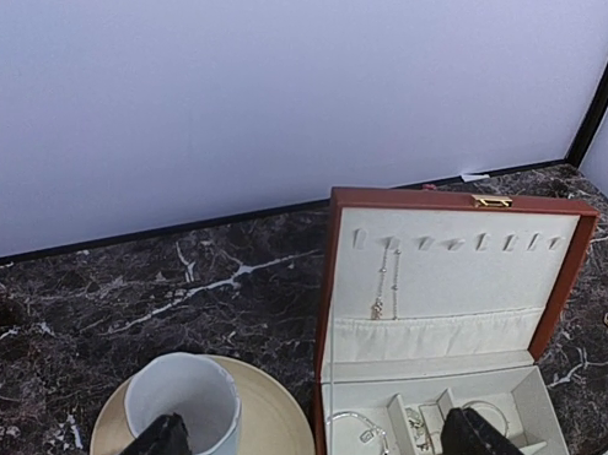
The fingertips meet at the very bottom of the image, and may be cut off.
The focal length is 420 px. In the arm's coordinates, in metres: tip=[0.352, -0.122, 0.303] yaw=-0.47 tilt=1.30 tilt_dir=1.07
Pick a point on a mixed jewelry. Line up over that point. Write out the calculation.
Mixed jewelry: at (374, 431)
Spot straight below the gripper: below the picture
Offset right in the picture ≈ 0.088 m
Offset up in the picture ≈ 0.112 m
Picture right, in the arm's axes = (cos(yaw), sin(yaw)) = (cos(-0.47), sin(-0.47)) = (0.892, -0.453)
Picture up, in the arm's axes = (-sin(yaw), cos(yaw)) = (0.453, 0.892)
Move = offset right × picture right + offset up × picture up = 0.088 × (0.892, -0.453) + 0.112 × (0.453, 0.892) = (0.129, 0.060) m
New position = tip + move = (0.352, -0.122) + (0.129, 0.060) = (0.481, -0.062) m
Distance to move = √(0.129² + 0.060²) = 0.142 m
Lined up to begin with (within 0.02 m)? 0.142 ≥ 0.02, so no
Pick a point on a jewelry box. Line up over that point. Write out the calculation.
Jewelry box: at (447, 285)
Spot straight below the gripper: below the picture
Offset right in the picture ≈ 0.129 m
Offset up in the picture ≈ 0.184 m
Picture right, in the arm's axes = (cos(yaw), sin(yaw)) = (cos(-0.47), sin(-0.47)) = (0.892, -0.453)
Picture up, in the arm's axes = (-sin(yaw), cos(yaw)) = (0.453, 0.892)
Move = offset right × picture right + offset up × picture up = 0.129 × (0.892, -0.453) + 0.184 × (0.453, 0.892) = (0.198, 0.106) m
New position = tip + move = (0.352, -0.122) + (0.198, 0.106) = (0.550, -0.016) m
Distance to move = √(0.198² + 0.106²) = 0.225 m
Lined up to begin with (within 0.02 m)? 0.225 ≥ 0.02, so no
